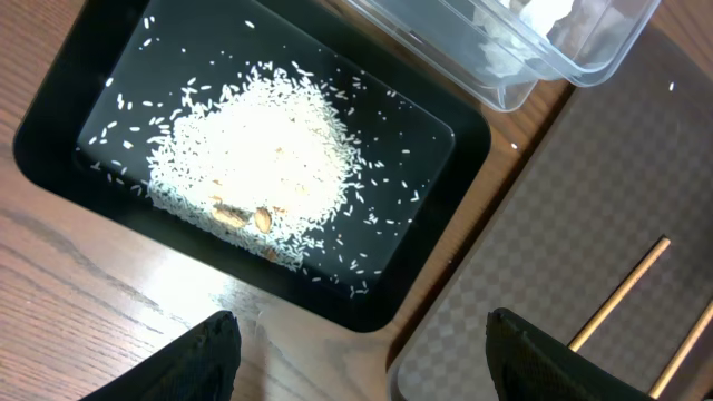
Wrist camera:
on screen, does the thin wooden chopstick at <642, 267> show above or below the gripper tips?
Above
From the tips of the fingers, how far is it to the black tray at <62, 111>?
About 25.0 cm
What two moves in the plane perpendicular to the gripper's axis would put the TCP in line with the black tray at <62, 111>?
Left by 19.1 cm, then up by 2.3 cm
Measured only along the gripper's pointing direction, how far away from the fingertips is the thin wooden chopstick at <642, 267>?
About 22.3 cm
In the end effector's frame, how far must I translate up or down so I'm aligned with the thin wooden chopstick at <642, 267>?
Down by 14.5 cm
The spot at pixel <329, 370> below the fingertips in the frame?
Yes
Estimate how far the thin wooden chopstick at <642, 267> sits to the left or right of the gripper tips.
Right by 28.3 cm
